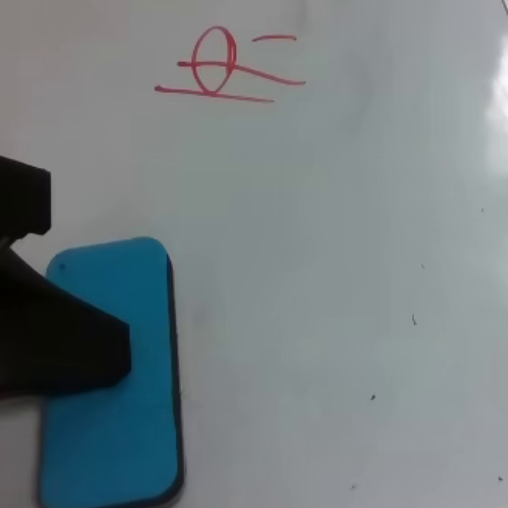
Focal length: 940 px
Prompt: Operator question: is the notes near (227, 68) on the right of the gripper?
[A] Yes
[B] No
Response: [B] No

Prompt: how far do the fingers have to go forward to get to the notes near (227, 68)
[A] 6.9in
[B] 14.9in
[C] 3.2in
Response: [B] 14.9in

